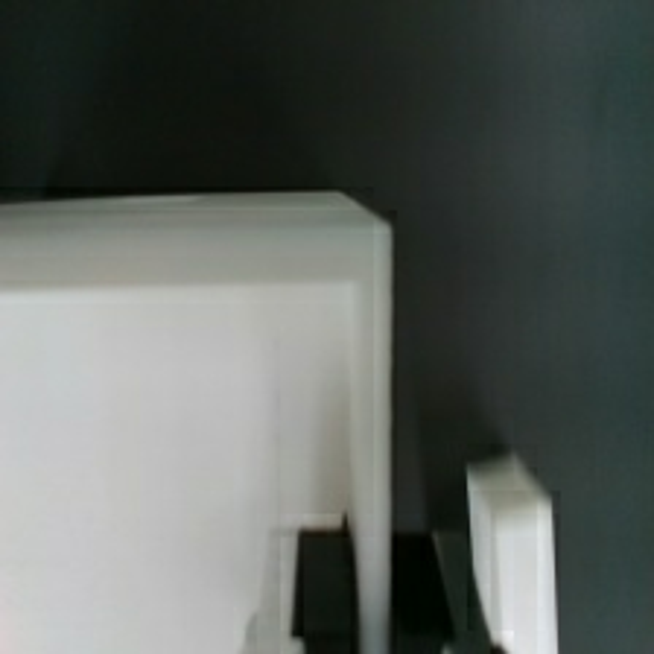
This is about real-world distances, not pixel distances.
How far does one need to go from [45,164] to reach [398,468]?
153 millimetres

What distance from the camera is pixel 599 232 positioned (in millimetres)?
187

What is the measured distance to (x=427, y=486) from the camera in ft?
0.634

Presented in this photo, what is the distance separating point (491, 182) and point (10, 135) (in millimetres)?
184

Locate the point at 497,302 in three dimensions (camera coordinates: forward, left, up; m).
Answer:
(0.187, -0.067, 0.004)

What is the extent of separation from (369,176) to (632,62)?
0.107m

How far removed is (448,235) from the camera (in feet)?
0.603

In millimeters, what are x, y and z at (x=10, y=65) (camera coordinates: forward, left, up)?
(170, 119, 53)

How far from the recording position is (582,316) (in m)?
0.190

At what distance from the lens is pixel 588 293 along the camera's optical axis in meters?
0.189

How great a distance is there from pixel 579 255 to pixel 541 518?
6.4 cm

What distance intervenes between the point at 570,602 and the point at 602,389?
54 millimetres

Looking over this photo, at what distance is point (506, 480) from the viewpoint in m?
0.185

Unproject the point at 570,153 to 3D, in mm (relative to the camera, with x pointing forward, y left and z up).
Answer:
(183, -95, 38)

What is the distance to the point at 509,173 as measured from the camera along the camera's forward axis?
18.3 centimetres

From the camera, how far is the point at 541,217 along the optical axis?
185 millimetres

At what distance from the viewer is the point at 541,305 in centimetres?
18.9

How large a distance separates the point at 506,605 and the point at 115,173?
6.77 inches
